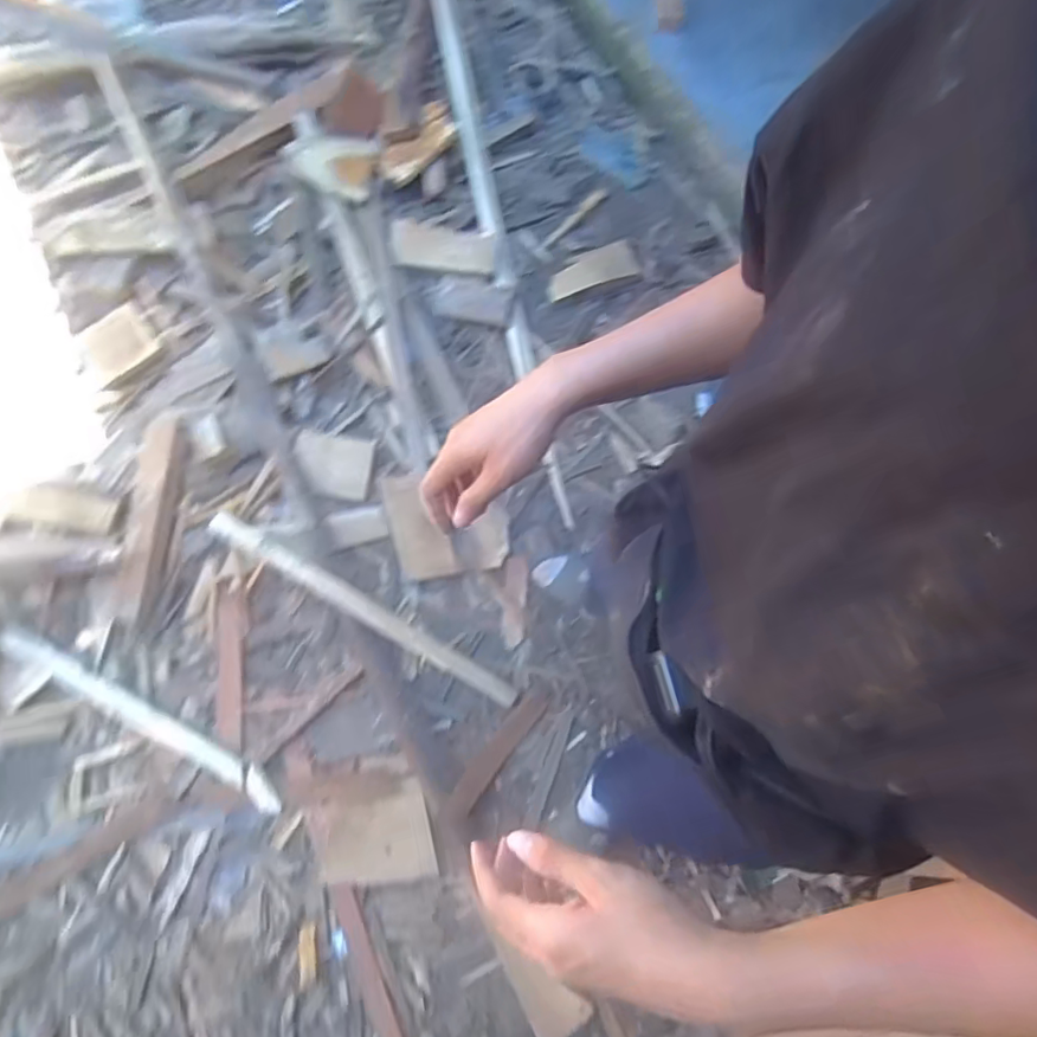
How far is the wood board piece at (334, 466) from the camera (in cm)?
148.9
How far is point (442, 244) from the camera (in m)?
1.677
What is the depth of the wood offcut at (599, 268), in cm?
178.3
